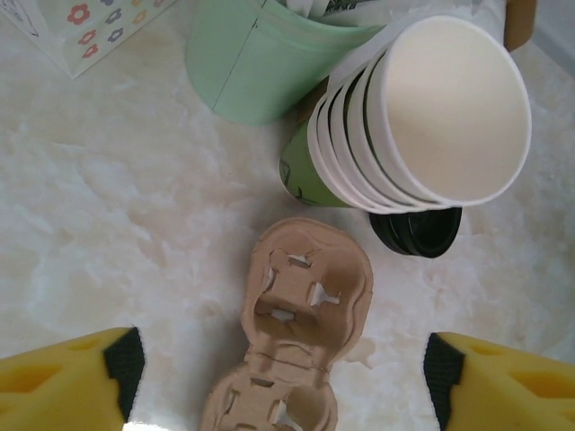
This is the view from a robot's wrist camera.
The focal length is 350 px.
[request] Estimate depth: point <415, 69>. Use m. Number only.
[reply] 0.173
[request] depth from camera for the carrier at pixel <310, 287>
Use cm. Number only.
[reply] 31.6
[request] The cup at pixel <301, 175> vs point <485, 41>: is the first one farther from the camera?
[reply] Yes.
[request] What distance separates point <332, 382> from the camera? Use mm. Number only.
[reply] 325
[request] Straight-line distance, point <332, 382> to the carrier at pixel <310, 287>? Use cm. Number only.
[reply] 9.2
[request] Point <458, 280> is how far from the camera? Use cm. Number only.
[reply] 38.0
